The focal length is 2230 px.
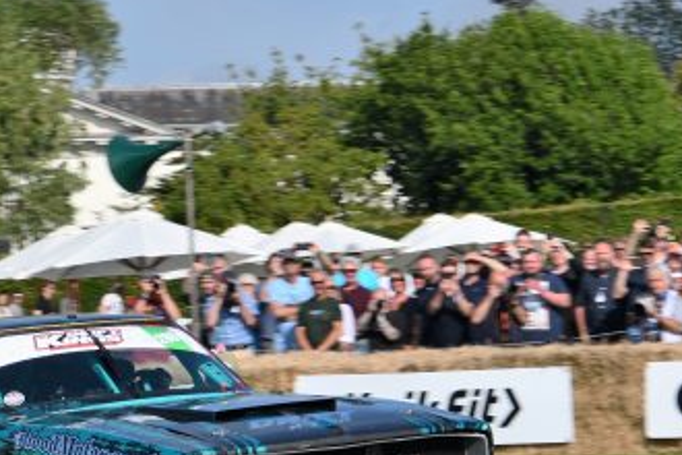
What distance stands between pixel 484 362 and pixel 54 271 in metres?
10.5

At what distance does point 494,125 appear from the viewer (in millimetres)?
62058

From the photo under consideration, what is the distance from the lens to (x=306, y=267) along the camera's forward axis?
23205 millimetres

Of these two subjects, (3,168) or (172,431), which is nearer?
(172,431)

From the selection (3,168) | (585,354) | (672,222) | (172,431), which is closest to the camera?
(172,431)

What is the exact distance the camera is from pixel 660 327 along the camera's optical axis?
19912 mm

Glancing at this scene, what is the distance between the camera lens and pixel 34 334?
11.8 metres

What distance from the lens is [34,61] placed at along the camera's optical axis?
204 ft

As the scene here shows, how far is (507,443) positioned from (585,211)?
86.0ft

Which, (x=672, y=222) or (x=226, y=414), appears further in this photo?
(x=672, y=222)

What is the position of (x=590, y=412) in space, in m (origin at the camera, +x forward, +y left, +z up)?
(19.07, -2.10, -1.56)

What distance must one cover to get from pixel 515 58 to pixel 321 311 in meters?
42.5

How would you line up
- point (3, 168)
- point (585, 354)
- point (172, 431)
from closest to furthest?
1. point (172, 431)
2. point (585, 354)
3. point (3, 168)

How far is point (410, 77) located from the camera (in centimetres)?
6377

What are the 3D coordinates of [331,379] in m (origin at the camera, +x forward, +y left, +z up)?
(19.53, 0.08, -1.32)

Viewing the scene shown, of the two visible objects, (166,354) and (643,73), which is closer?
(166,354)

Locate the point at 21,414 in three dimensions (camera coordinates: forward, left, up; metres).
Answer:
(11.18, 1.61, -0.94)

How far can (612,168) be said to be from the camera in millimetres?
61812

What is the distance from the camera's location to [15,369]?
11529 mm

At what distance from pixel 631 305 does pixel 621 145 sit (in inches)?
1659

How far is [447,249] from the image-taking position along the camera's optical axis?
1387 inches

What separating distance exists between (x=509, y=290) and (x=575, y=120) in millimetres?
41275

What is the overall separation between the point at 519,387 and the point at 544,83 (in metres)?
43.8
